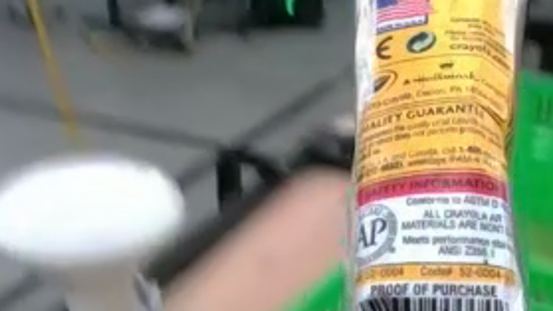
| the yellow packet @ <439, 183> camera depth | 0.10 m |
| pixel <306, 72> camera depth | 3.63 m |
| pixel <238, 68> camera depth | 3.72 m |
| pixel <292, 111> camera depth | 3.13 m |
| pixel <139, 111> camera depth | 3.13 m |
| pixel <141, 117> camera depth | 3.08 m |
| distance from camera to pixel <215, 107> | 3.18 m |
